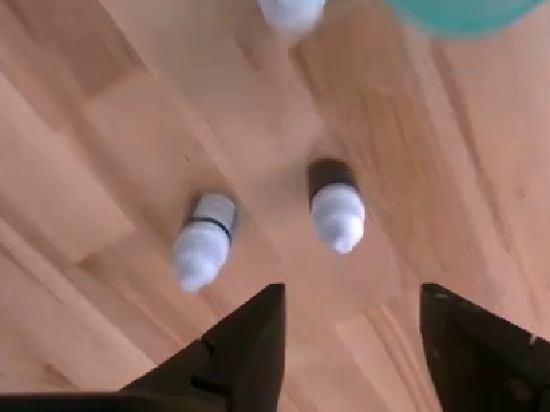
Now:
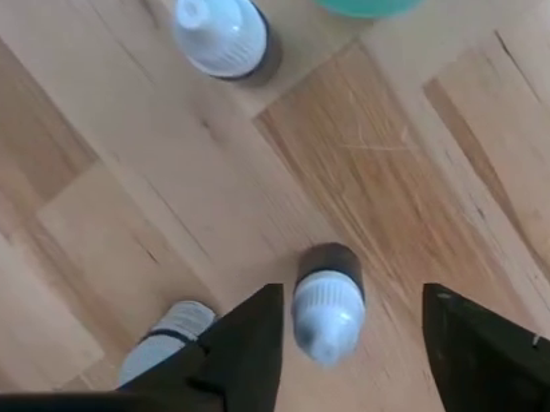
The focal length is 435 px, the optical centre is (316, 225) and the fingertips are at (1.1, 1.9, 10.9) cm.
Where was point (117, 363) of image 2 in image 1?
[153, 240]
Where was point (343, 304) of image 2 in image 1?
[354, 212]
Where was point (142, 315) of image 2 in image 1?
[174, 202]
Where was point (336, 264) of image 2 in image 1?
[344, 178]
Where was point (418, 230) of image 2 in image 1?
[403, 155]
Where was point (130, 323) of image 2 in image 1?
[164, 208]
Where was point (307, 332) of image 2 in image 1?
[329, 230]
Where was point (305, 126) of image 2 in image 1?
[330, 62]
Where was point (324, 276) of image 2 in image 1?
[336, 188]
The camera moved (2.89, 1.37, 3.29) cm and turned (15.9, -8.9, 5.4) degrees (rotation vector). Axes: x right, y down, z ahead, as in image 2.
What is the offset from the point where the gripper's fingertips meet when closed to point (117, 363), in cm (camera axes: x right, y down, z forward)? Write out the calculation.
In image 1: (153, 240)
Lens distortion: small
Without the rotation = (153, 240) rotated by (-15.9, 8.9, -5.4) degrees = (228, 374)
Disparity in x = 228 - 117 = 111 px
Pixels from centre = 228 - 316 = -88 px
Depth = (focal length * move right - pixels from centre * move ahead) / disparity = (435 * 2.89 - (-88) * 3.29) / 111 = (1257.15 - (-289.52)) / 111 = 1546.67 / 111 = 13.9 cm
Right of the camera = (x - centre x) * depth / focal length = (117 - 316) * 13.9 / 435 = -6.4 cm
Down from the camera = (y - centre y) * depth / focal length = (363 - 225) * 13.9 / 435 = 4.4 cm
Offset = (right, down, depth) - fingertips = (-6.4, 4.4, 13.9) - (1.1, 1.9, 10.9) = (-7.5, 2.5, 3.0) cm
If I closed now, would that point be between the fingertips? no
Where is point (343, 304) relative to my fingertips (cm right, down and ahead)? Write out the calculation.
In image 1: (354, 212)
Lens distortion: small
Without the rotation = (354, 212) rotated by (-15.9, 8.9, -5.4) degrees = (431, 329)
Disparity in x = 431 - 343 = 88 px
Pixels from centre = 431 - 316 = 115 px
Depth = (focal length * move right - pixels from centre * move ahead) / disparity = (435 * 2.89 - 115 * 3.29) / 88 = (1257.15 - 378.35) / 88 = 878.8 / 88 = 10.0 cm
Right of the camera = (x - centre x) * depth / focal length = (343 - 316) * 10.0 / 435 = 0.6 cm
Down from the camera = (y - centre y) * depth / focal length = (304 - 225) * 10.0 / 435 = 1.8 cm
Offset = (right, down, depth) - fingertips = (0.6, 1.8, 10.0) - (1.1, 1.9, 10.9) = (-0.5, -0.1, -0.9) cm
If I closed now, would that point be between the fingertips? yes
